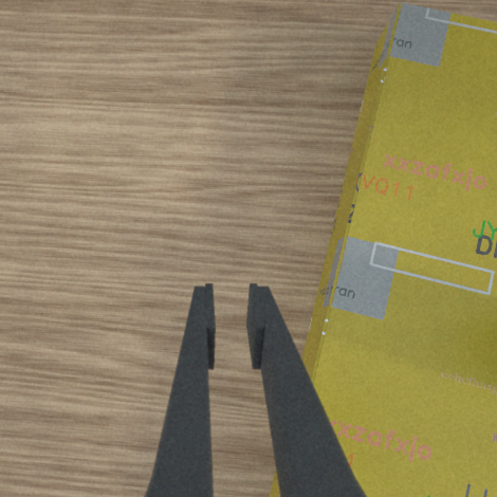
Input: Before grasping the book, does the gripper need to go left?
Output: nope
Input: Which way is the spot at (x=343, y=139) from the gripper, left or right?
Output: Hmm, right.
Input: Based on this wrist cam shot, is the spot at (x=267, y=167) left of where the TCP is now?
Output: nope
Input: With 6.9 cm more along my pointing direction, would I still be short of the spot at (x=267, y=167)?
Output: yep
